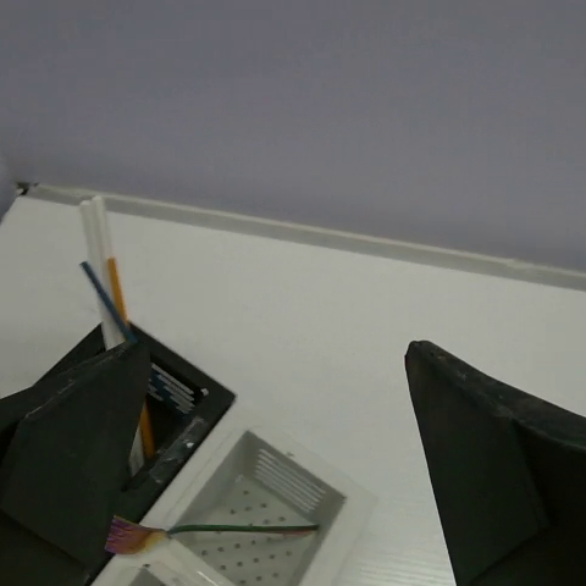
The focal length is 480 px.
Q: Could you tell me how far to the left or right the dark green utensil @ (243, 529) is from the fingers in inches? Return JSON. Positive means right.
A: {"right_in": -1.2}
Q: How far in the gripper's pointing direction does the black caddy @ (194, 402) lie beyond the fingertips in inches? Return JSON.
A: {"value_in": 2.7}
Q: What is the Euclidean distance from the gripper fingertips to the white caddy @ (280, 470) in inches? Return JSON.
A: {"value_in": 7.7}
Q: How far from the camera would you say the dark green utensil @ (243, 529) is in inches? Return JSON.
A: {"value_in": 13.5}
Q: How far is the black caddy @ (194, 402) laterally from where the fingertips are in inches? Return JSON. Use signs: + is right.
A: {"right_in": -2.4}
